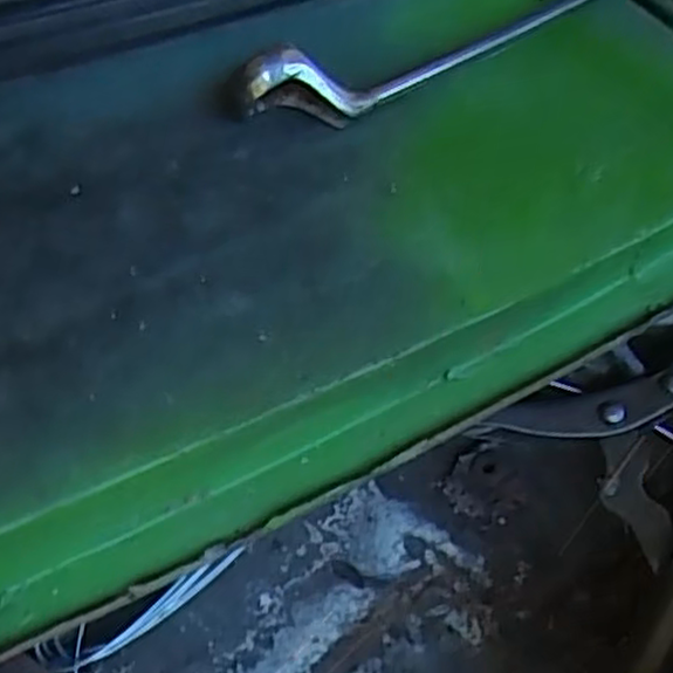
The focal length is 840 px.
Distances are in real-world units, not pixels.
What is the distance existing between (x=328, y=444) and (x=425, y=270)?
6.1 centimetres

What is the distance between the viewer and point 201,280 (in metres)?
0.257

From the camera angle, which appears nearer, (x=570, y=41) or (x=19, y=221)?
(x=19, y=221)

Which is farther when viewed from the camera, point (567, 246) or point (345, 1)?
point (345, 1)

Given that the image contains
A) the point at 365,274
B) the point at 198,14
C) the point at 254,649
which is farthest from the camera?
the point at 254,649

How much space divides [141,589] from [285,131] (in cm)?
15.6

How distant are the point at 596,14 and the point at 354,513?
0.227 meters

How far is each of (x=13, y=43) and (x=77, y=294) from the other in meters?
0.091

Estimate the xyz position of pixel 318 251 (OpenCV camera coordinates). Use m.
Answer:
(-0.006, -0.027, 0.264)

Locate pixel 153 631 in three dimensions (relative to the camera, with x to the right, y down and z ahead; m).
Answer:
(-0.074, 0.120, 0.341)

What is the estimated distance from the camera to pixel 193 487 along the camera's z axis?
0.786 ft

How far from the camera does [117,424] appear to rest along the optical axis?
22.8cm

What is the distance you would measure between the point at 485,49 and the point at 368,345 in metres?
0.130

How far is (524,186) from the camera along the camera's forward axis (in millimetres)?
280

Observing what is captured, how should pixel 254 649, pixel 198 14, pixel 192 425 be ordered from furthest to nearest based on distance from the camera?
pixel 254 649, pixel 198 14, pixel 192 425

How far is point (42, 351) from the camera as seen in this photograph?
0.782 feet

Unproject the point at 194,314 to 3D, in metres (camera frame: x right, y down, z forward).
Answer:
(-0.042, -0.007, 0.247)

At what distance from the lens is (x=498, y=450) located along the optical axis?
0.375 meters

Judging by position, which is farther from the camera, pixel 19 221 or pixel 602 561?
pixel 602 561

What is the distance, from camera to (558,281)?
264 mm

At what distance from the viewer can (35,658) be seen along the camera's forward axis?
326 millimetres

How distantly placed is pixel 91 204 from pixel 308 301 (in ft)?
0.260

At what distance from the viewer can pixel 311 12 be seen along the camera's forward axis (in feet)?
0.994
